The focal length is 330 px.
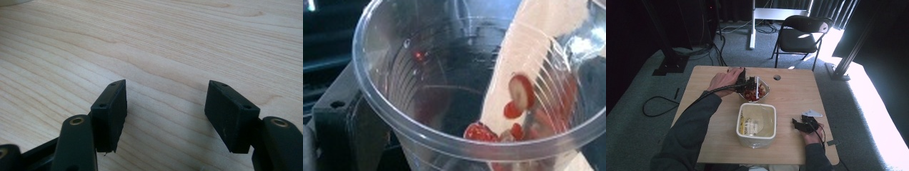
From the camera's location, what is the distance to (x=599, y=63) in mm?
88

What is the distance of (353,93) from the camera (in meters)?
0.078

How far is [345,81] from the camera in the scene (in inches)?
3.29

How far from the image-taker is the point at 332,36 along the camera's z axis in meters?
1.932

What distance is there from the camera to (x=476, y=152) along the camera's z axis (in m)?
0.064

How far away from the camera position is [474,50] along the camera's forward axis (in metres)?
0.127

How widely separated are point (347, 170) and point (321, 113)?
0.051 ft

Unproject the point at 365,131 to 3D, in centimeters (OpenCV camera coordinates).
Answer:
(-2.2, 1.1, 8.1)

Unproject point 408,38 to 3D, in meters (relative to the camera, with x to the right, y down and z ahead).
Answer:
(-0.015, -0.016, 0.106)

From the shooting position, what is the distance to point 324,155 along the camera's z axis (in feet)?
0.247

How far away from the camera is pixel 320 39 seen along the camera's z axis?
1912 mm

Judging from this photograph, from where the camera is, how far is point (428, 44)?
0.385 ft

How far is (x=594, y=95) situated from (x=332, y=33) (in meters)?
2.017

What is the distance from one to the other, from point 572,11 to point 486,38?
0.119 ft

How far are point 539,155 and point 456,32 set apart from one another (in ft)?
0.218

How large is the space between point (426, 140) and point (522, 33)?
6.5 cm

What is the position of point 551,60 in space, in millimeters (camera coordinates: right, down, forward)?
(33, -8, 110)
